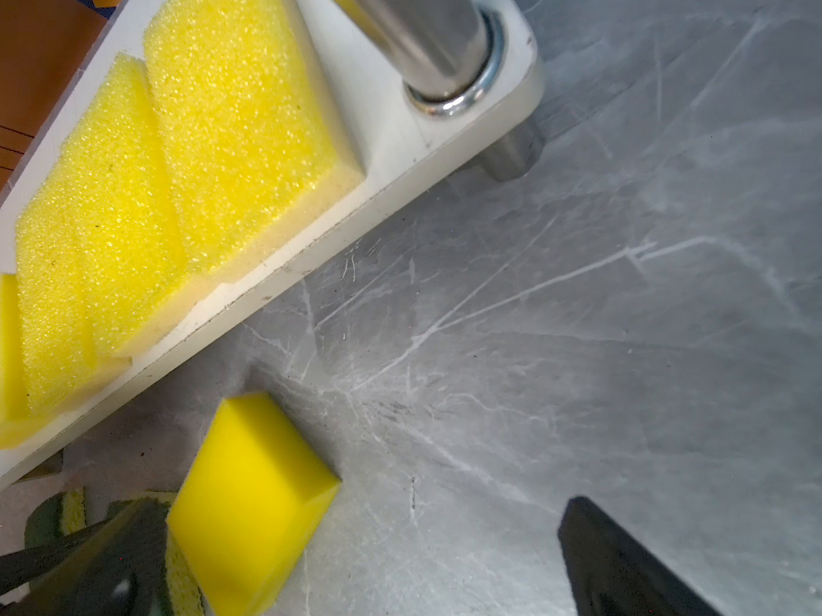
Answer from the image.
**which direction should the robot hand go, and how much, to face the yellow rectangular foam sponge at column 255, row 141 straight on
[A] 34 millimeters right / 69 millimeters up [B] 34 millimeters left / 69 millimeters down [C] 34 millimeters left / 69 millimeters up [D] 34 millimeters right / 69 millimeters down**
[C]

**How far must the end effector move forward until its tips are level with the yellow rectangular foam sponge at column 255, row 141?
[A] 74 millimeters [B] 37 millimeters**
[A]

